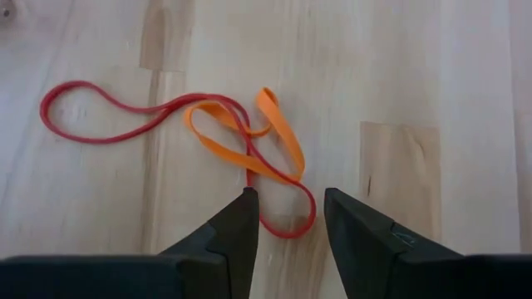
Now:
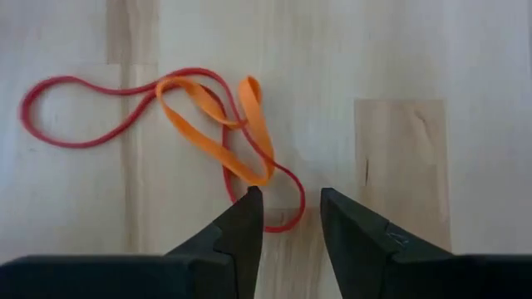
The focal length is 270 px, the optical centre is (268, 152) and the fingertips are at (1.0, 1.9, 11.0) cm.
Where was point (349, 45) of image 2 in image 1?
[358, 72]
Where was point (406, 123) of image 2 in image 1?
[405, 146]
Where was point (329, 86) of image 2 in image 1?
[339, 107]
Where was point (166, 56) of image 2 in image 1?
[195, 67]
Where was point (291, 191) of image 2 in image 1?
[301, 202]
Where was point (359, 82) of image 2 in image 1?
[365, 106]
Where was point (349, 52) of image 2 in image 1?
[358, 79]
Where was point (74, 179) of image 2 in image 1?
[92, 174]
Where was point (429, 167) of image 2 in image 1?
[424, 188]
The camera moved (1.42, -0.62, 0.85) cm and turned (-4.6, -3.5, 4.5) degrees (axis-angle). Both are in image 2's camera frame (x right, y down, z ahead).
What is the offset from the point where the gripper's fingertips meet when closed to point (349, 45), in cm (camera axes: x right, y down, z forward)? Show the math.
In image 1: (358, 72)
Lens distortion: small
With the camera's turn undone = (358, 72) rotated by (4.6, 3.5, -4.5) degrees = (372, 38)
Shift in x = 372 − 349 = 23 px
Pixels from centre = 372 − 268 = 104 px
Depth = (focal length × move right − pixels from centre × move ahead) ÷ shift = (270 × 1.42 − 104 × 0.85) ÷ 23 = (383.4 − 88.4) ÷ 23 = 295 ÷ 23 = 12.8 cm
Right of the camera = (x − centre x) × depth ÷ focal length = (349 − 268) × 12.8 ÷ 270 = 3.8 cm
Down from the camera = (y − centre y) × depth ÷ focal length = (45 − 152) × 12.8 ÷ 270 = -5.1 cm
Offset = (right, down, depth) − fingertips = (3.8, -5.1, 12.8) − (1.0, 1.9, 11.0) = (2.8, -7.0, 1.8) cm
Is that point where the fingertips would close? no
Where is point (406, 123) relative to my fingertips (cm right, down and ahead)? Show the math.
In image 1: (405, 146)
Lens distortion: small
With the camera's turn undone = (405, 146) rotated by (4.6, 3.5, -4.5) degrees = (426, 112)
Shift in x = 426 − 406 = 20 px
Pixels from centre = 426 − 268 = 158 px
Depth = (focal length × move right − pixels from centre × move ahead) ÷ shift = (270 × 1.42 − 158 × 0.85) ÷ 20 = (383.4 − 134.3) ÷ 20 = 249.1 ÷ 20 = 12.5 cm
Right of the camera = (x − centre x) × depth ÷ focal length = (406 − 268) × 12.5 ÷ 270 = 6.4 cm
Down from the camera = (y − centre y) × depth ÷ focal length = (123 − 152) × 12.5 ÷ 270 = -1.3 cm
Offset = (right, down, depth) − fingertips = (6.4, -1.3, 12.5) − (1.0, 1.9, 11.0) = (5.4, -3.2, 1.5) cm
Is that point where the fingertips would close? no
